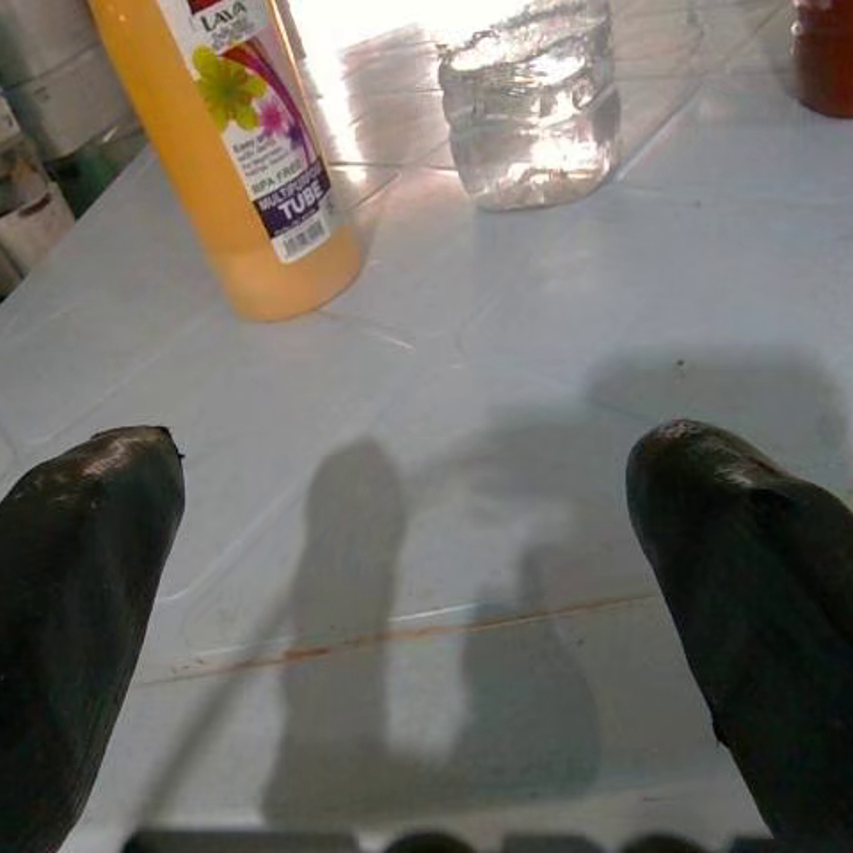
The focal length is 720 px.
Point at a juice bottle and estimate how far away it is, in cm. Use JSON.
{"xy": [207, 71], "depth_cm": 20.4}
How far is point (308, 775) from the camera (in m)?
0.13
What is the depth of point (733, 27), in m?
0.36
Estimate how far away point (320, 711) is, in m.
0.14
